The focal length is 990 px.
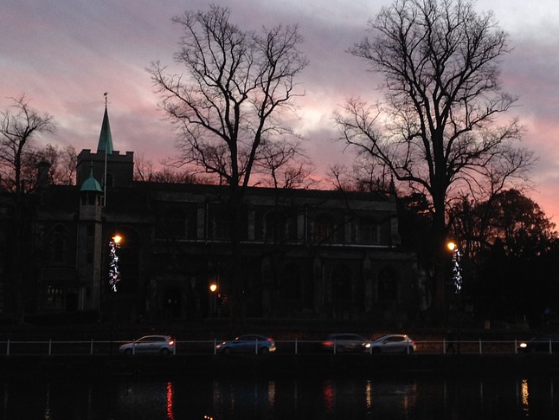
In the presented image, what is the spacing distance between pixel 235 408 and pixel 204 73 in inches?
1358

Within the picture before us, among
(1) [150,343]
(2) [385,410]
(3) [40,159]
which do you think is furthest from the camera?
(3) [40,159]

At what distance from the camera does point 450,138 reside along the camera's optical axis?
6655 cm

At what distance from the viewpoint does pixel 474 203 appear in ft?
234

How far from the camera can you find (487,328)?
75.2 metres

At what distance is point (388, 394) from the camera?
4097 centimetres

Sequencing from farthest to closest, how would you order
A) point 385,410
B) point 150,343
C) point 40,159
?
point 40,159
point 150,343
point 385,410

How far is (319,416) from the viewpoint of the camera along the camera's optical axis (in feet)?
102

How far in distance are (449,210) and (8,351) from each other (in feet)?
103

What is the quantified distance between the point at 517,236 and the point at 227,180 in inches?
1014

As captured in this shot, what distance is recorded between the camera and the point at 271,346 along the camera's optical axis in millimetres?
57075

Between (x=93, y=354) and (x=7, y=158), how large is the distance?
21.5 meters

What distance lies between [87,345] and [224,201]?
15976mm

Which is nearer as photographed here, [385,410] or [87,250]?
[385,410]

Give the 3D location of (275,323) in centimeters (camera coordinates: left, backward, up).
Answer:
(25, -7271, -828)

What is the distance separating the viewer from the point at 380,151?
65.9 metres

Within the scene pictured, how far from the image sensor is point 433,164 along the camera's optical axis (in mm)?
66240

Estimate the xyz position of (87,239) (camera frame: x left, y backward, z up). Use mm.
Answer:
(15195, -80291, -2332)

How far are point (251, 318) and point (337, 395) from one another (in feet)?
116

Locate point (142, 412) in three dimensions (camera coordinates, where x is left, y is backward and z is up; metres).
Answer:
(4.47, -33.06, -6.64)

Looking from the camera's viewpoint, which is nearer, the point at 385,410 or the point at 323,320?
the point at 385,410

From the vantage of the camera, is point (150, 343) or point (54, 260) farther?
point (54, 260)

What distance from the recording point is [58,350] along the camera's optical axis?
5712cm
